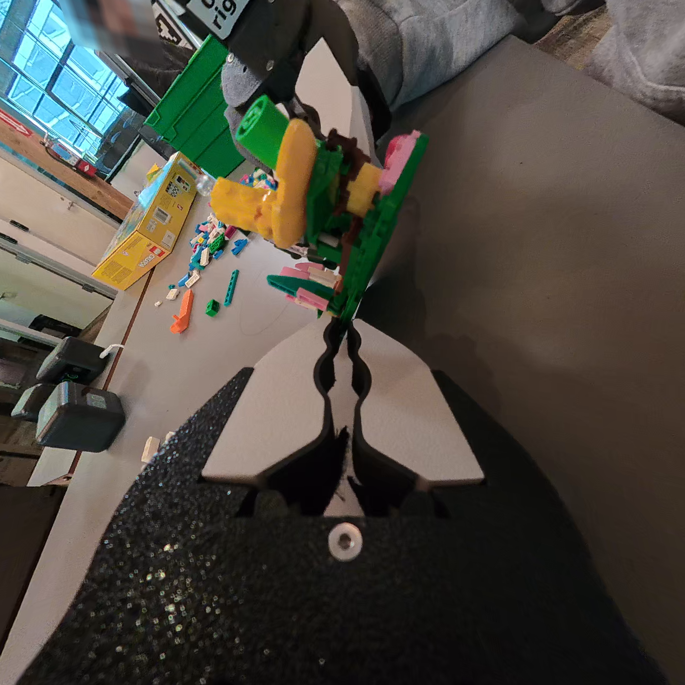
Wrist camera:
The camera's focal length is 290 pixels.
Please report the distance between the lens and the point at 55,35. 3718 millimeters
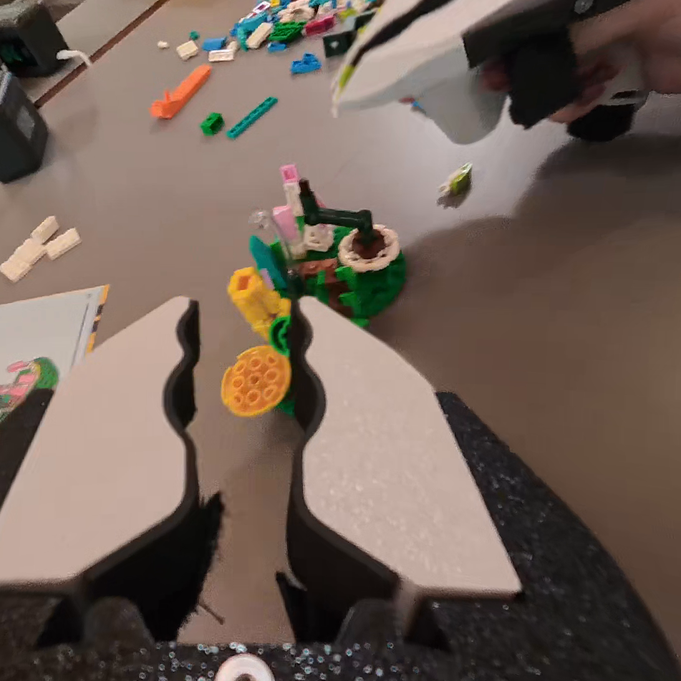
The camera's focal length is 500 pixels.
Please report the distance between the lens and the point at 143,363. 94 millimeters
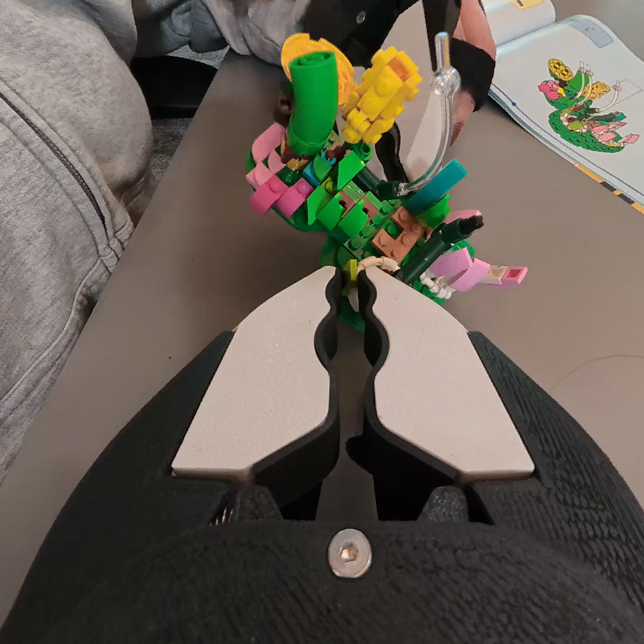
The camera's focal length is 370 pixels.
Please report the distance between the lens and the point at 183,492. 65 millimeters
